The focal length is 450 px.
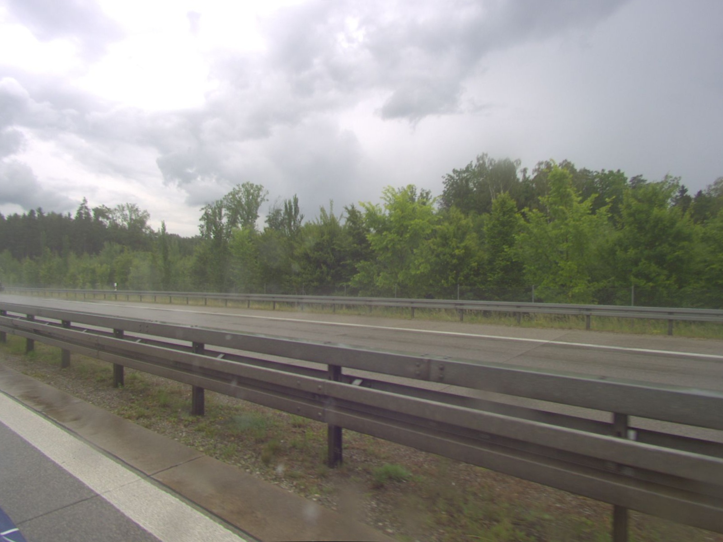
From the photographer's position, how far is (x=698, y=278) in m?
15.4

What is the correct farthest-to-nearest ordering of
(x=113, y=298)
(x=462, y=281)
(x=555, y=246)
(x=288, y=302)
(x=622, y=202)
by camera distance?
(x=113, y=298) > (x=288, y=302) > (x=462, y=281) > (x=555, y=246) > (x=622, y=202)

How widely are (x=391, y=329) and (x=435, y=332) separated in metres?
1.41

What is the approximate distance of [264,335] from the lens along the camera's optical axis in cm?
1294

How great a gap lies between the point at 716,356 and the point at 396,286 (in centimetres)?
1353

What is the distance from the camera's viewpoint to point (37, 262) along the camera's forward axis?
55.1 meters

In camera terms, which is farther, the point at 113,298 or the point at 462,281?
the point at 113,298

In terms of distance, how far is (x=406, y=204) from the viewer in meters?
21.8

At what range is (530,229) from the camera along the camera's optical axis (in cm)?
1850

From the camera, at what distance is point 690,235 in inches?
593

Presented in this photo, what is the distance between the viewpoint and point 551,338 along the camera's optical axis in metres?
12.1

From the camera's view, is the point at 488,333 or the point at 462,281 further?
the point at 462,281

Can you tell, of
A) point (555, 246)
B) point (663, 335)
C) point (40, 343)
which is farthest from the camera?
point (555, 246)

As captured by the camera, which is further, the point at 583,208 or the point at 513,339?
the point at 583,208

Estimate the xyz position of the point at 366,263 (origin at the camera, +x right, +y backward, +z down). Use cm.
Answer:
(26, -2416, -41)

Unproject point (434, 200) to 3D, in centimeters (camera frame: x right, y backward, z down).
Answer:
(341, -2162, -324)

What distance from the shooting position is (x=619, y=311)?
44.3 feet

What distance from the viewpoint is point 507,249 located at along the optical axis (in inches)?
735

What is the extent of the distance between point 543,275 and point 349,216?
33.1 ft

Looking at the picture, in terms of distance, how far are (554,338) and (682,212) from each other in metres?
6.60

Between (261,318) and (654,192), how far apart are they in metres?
14.8

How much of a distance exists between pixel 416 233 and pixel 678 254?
31.1 ft

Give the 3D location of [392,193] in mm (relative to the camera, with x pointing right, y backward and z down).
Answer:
(1449, -21724, -3606)
